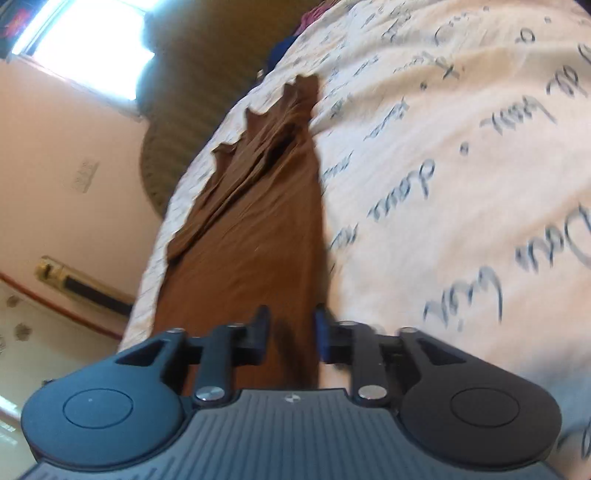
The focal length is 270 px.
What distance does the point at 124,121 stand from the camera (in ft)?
3.529

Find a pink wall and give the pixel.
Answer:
(55,147)

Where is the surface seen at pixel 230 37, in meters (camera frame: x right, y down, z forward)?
(-0.336, -1.114, 1.112)

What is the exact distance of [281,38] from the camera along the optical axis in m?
1.225

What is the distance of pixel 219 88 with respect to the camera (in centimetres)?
118.1

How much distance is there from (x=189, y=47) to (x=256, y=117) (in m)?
1.077

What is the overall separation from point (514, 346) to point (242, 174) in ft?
1.262

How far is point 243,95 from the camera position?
1245 millimetres

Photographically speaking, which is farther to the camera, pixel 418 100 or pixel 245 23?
pixel 245 23

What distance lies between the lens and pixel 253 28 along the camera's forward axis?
1.145 meters

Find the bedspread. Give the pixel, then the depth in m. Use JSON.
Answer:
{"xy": [462, 184], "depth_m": 0.105}

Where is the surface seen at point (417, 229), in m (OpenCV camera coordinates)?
(0.057, -0.009, 0.119)

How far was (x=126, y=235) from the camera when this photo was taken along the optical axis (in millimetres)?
1201

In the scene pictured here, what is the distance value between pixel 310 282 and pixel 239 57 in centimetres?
146.6

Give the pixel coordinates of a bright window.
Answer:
[92, 43]

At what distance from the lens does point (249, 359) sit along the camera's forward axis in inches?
3.48

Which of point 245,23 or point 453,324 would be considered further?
point 245,23

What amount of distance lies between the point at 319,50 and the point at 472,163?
1.489 ft

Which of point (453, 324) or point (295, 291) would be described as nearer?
point (453, 324)

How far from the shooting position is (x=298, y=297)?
0.524 ft
